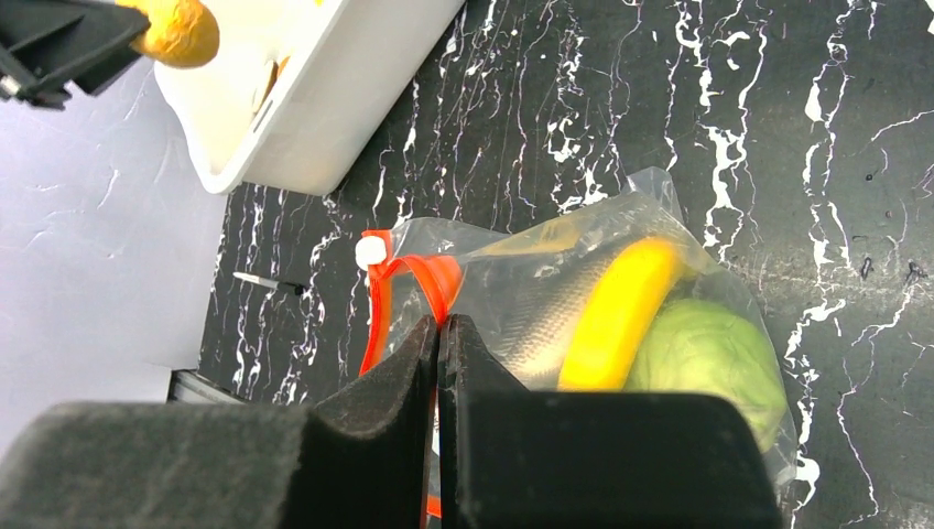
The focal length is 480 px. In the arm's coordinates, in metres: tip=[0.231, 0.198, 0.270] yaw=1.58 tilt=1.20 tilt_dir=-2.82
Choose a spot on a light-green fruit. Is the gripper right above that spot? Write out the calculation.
Light-green fruit: pixel (705, 353)
Spot straight below the gripper: (600, 343)
Gap right in the picture ~ 0.043 m
Gap up in the picture ~ -0.005 m
Picture right, in the arm's axes = (cos(yaw), sin(yaw)) = (cos(1.58), sin(1.58)) = (-0.009, 1.000)
Picture up, in the arm's axes = (-sin(yaw), cos(yaw)) = (-1.000, -0.009)
Move = gap right * picture right + gap up * picture up = 0.043 * (-0.009, 1.000) + (-0.005) * (-1.000, -0.009) = (0.005, 0.043) m
Target = tip + move = (0.231, 0.198) + (0.005, 0.043) = (0.236, 0.241) m
Length of the move = sqrt(0.005**2 + 0.043**2) = 0.043 m
Lined up (within 0.02 m)? 0.043 >= 0.02, so no
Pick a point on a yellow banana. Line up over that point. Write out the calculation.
Yellow banana: pixel (617, 313)
Spot straight below the gripper: (600, 343)
Gap right in the picture ~ 0.007 m
Gap up in the picture ~ 0.016 m
Picture right, in the arm's axes = (cos(yaw), sin(yaw)) = (cos(1.58), sin(1.58)) = (-0.009, 1.000)
Picture up, in the arm's axes = (-sin(yaw), cos(yaw)) = (-1.000, -0.009)
Move = gap right * picture right + gap up * picture up = 0.007 * (-0.009, 1.000) + 0.016 * (-1.000, -0.009) = (-0.016, 0.007) m
Target = tip + move = (0.231, 0.198) + (-0.016, 0.007) = (0.215, 0.205) m
Length of the move = sqrt((-0.016)**2 + 0.007**2) = 0.017 m
Already lined up (within 0.02 m)? 0.017 < 0.02, so yes
